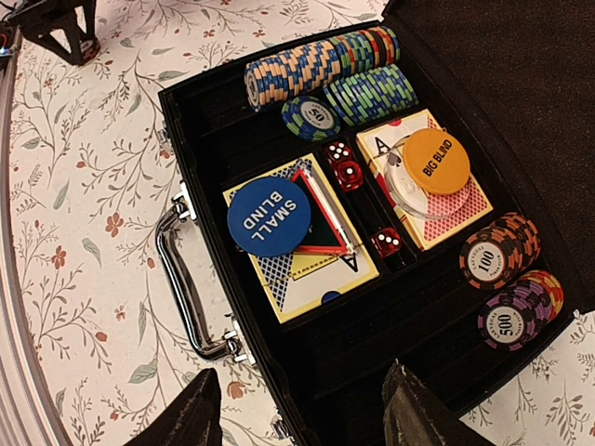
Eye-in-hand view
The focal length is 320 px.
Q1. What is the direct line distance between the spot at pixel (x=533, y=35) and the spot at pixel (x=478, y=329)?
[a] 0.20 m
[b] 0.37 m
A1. [a]

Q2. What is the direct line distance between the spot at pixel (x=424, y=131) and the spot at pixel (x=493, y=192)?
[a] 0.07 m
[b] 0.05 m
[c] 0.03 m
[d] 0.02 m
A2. [a]

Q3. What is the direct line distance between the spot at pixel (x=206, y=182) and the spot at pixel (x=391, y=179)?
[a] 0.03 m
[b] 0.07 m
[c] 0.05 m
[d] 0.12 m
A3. [d]

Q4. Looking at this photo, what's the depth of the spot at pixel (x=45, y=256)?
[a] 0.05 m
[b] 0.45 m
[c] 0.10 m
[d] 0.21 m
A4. [d]

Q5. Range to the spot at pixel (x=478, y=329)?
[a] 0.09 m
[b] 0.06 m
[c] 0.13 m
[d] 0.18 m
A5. [d]

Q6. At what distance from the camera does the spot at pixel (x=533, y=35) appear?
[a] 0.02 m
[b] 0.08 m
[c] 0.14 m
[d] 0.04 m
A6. [c]

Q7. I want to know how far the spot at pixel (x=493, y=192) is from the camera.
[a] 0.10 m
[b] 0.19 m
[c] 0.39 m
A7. [b]

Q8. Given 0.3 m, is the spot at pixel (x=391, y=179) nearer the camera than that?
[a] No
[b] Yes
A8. [b]

